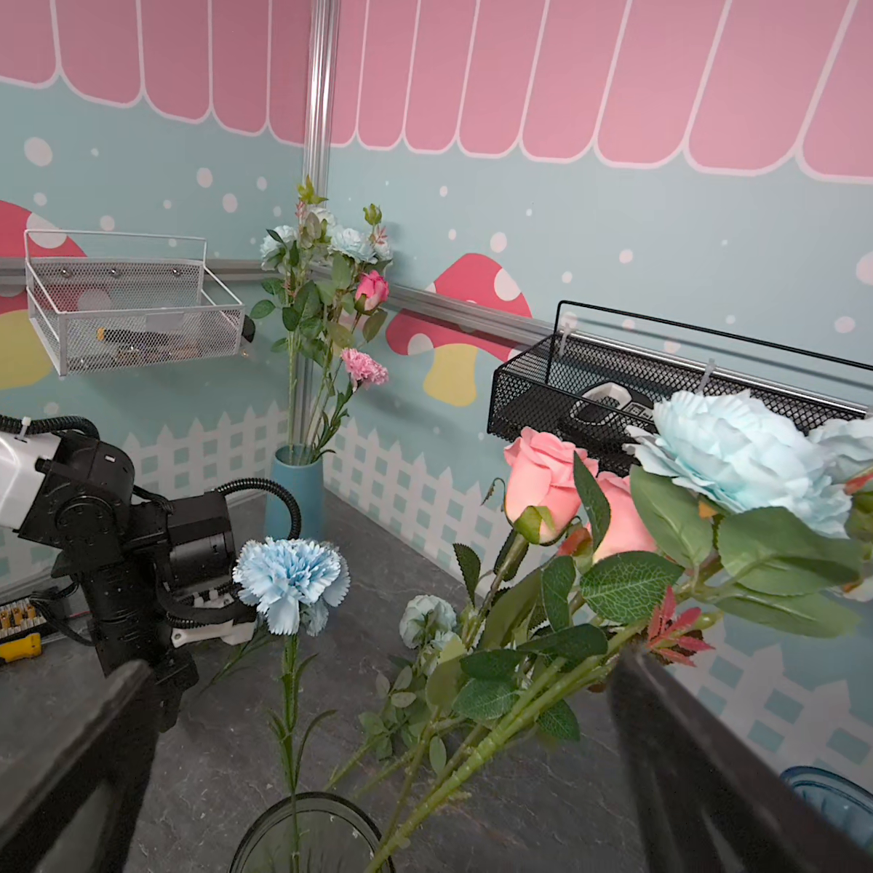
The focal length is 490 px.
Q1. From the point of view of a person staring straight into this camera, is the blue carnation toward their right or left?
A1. Right.

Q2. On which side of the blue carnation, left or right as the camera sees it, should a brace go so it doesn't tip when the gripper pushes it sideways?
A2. Left.

